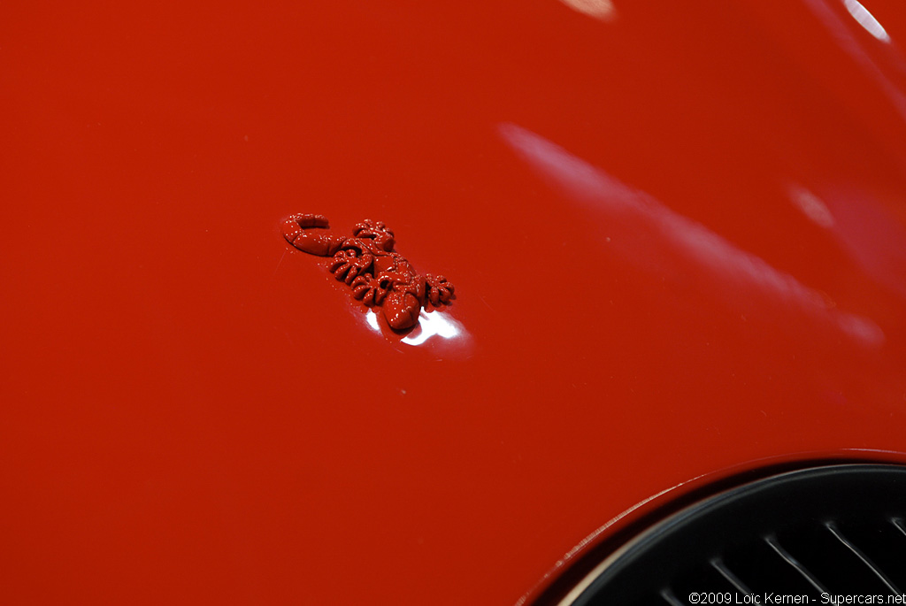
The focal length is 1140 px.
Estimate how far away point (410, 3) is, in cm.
52.1
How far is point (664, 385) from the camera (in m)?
0.46
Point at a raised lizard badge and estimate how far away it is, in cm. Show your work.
Pixel: (370, 266)
Edges: (287, 218), (446, 304)
Span in pixels = √((446 − 287)² + (304 − 218)²) = 181 px
Real span ≈ 7.0 cm
Distance = focal length × real span / span in pixels = 1140 × 7.0 / 181 = 44.1 cm
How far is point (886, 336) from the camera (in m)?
0.50
